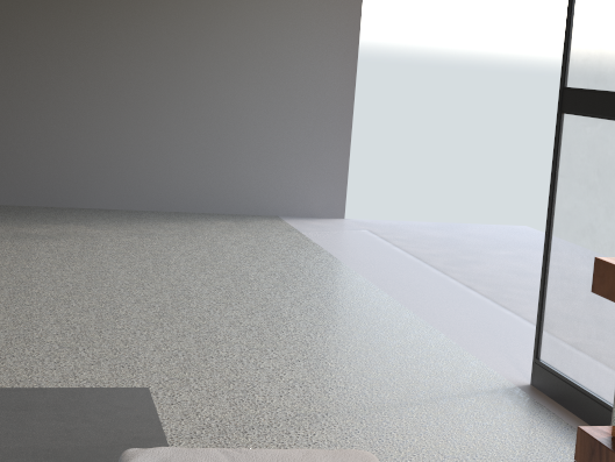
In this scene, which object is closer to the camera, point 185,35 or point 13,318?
point 13,318

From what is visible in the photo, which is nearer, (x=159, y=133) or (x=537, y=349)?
(x=537, y=349)

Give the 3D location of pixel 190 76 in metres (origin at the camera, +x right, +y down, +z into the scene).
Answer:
(-0.80, -1.05, 6.92)

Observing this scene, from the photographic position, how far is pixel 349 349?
4073 mm

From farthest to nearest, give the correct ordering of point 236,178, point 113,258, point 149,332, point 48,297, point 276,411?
point 236,178 > point 113,258 > point 48,297 > point 149,332 > point 276,411

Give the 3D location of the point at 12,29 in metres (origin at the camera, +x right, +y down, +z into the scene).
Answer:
(-1.92, -1.30, 6.56)

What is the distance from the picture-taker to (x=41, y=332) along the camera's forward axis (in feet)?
12.9

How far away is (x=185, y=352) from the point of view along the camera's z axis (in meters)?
3.85

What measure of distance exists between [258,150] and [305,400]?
3881 millimetres

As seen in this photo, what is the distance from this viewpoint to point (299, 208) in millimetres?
7291

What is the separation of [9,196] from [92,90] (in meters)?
0.88

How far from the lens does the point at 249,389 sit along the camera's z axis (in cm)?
350

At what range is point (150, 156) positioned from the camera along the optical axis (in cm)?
695

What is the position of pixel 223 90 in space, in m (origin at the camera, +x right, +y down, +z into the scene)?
(-0.57, -0.96, 7.00)

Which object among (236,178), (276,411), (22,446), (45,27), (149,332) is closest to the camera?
(22,446)

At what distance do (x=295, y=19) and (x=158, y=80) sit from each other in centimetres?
104

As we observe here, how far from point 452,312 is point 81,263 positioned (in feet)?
6.08

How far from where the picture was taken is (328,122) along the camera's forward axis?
23.7ft

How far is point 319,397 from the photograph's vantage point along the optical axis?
348cm

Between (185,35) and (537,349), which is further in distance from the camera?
(185,35)

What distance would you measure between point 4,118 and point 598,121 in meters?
3.72

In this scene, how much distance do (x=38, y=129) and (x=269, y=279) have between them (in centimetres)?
238

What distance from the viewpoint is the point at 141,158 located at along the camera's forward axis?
694 centimetres
